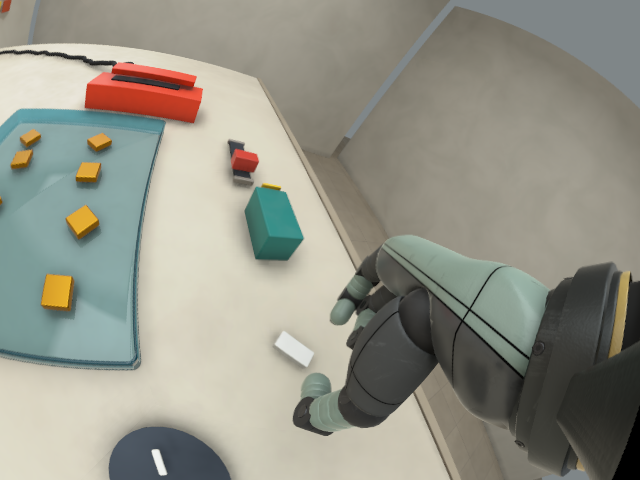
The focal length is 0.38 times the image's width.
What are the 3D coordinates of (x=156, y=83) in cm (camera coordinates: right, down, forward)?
(-33.7, -32.3, 34.9)

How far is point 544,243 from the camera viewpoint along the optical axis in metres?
1.14

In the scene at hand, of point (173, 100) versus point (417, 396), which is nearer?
point (417, 396)

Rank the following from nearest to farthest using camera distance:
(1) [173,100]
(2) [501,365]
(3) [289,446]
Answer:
(2) [501,365] → (3) [289,446] → (1) [173,100]

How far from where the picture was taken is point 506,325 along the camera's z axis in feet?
0.16

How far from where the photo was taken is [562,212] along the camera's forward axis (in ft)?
3.39

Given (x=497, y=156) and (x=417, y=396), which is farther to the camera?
(x=497, y=156)

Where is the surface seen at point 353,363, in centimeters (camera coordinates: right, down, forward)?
(1.5, 5.4, 9.6)

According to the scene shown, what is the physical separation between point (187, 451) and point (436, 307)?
20.4 centimetres

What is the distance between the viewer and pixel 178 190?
0.999ft

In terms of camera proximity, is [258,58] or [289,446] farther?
[258,58]

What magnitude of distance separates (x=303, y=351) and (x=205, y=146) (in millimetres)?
392

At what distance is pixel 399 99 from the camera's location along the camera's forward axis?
2162 mm

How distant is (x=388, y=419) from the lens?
24.2 cm

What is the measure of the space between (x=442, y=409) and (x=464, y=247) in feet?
3.91

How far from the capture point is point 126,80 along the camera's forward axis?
0.30 m

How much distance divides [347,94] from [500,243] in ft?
6.32

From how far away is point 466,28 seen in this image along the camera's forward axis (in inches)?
56.56

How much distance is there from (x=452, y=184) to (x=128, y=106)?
204.1cm

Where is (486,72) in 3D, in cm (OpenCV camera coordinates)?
(143.1, -143.9, 139.1)

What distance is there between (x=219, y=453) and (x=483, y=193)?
199.1cm

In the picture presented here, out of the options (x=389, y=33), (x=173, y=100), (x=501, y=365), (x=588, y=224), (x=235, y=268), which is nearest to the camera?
(x=501, y=365)

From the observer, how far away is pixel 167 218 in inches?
10.51
